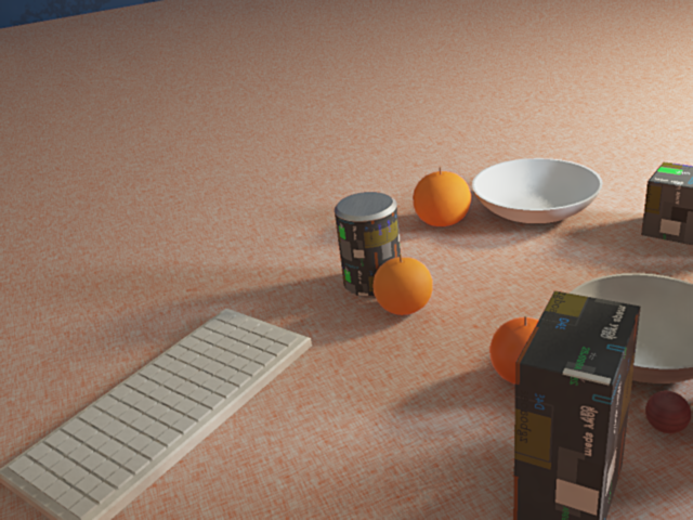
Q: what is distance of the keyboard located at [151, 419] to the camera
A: 67.5 centimetres
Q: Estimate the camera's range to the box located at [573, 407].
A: 46.2 centimetres
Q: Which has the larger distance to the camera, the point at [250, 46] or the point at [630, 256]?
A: the point at [250, 46]
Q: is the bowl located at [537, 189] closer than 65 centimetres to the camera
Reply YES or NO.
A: NO
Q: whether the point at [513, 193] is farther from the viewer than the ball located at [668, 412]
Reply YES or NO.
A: YES
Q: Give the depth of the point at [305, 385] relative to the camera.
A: 72.2 centimetres
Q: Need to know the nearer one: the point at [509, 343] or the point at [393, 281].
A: the point at [509, 343]
